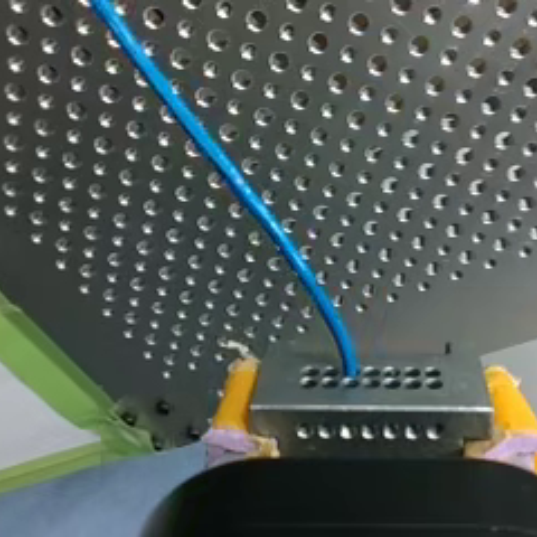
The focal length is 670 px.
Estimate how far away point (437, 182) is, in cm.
34.5
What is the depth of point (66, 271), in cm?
38.8
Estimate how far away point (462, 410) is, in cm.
11.2
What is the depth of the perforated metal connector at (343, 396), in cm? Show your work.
Actual size ≈ 4.0 cm
Endpoints: (253, 396), (488, 396)
Size in pixels = 488 − 253 = 235 px
Depth = focal length × actual size / size in pixels = 670 × 4.0 / 235 = 11.4 cm
